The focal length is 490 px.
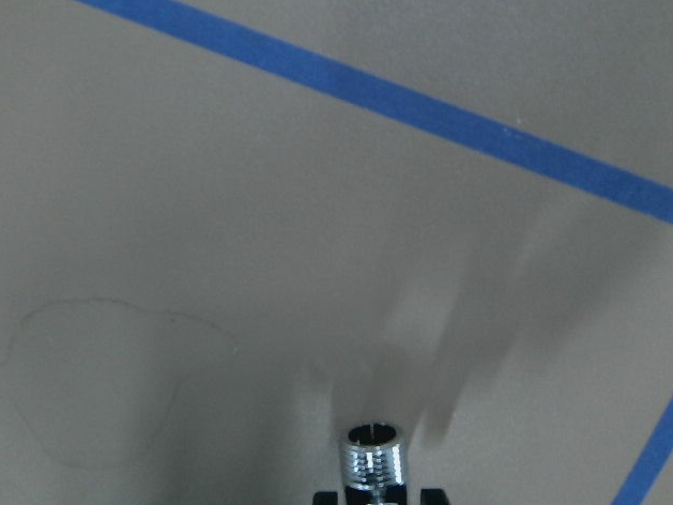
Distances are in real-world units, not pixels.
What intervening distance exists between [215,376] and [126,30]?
0.385 feet

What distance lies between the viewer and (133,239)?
0.545ft

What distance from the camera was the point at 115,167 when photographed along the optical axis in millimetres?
161

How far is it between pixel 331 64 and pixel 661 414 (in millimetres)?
164

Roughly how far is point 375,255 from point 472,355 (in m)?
0.05

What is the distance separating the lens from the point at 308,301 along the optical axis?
0.17 m

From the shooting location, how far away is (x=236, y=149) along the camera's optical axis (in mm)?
158

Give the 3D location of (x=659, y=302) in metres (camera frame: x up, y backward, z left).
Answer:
(-0.017, -0.164, -0.107)

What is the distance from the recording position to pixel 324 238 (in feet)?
0.54

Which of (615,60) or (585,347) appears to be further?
(585,347)

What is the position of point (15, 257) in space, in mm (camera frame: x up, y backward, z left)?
(-2, -169, 110)

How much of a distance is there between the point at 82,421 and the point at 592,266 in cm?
18.8

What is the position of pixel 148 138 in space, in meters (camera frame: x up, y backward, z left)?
(0.037, -0.159, 0.061)

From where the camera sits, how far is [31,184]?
16.3 centimetres

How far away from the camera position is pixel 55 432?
0.18 m

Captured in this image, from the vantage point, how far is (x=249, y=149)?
158mm

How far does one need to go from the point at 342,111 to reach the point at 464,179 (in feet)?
0.14

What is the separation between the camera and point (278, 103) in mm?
154

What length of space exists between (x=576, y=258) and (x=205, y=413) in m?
0.14

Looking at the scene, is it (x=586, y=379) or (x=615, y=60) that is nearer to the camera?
(x=615, y=60)
